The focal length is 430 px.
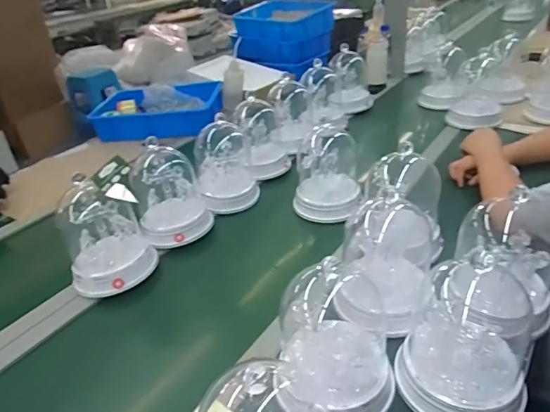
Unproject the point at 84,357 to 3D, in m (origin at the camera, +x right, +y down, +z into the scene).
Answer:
(-0.316, 0.252, 0.717)

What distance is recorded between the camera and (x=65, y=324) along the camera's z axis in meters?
0.727

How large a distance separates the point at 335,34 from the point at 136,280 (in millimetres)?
1555

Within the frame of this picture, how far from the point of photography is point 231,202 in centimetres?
96.7

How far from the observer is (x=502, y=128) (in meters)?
1.240

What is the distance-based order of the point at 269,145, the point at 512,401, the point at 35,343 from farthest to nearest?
the point at 269,145 → the point at 35,343 → the point at 512,401

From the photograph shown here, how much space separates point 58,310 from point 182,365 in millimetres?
235

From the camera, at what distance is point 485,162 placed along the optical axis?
92.7 cm

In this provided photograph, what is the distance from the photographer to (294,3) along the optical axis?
6.560 ft

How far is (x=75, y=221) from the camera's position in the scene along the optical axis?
77.0 cm

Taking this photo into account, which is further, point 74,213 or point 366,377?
point 74,213

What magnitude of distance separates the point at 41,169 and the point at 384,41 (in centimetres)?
119.7

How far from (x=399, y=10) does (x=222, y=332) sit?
50.88 inches

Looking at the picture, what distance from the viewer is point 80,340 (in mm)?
723

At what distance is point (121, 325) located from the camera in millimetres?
758

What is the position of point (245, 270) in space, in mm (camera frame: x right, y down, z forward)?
(-58, 129, 861)

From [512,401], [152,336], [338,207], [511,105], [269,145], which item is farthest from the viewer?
[511,105]

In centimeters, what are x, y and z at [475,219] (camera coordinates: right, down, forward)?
(28.2, 1.8, 60.6)

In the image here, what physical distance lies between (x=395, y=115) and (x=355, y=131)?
189 millimetres

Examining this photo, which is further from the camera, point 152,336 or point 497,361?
point 152,336

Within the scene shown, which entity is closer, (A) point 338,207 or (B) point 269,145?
(A) point 338,207

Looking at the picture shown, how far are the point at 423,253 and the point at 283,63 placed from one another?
120.6 centimetres

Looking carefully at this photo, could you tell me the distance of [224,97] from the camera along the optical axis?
1.528 metres
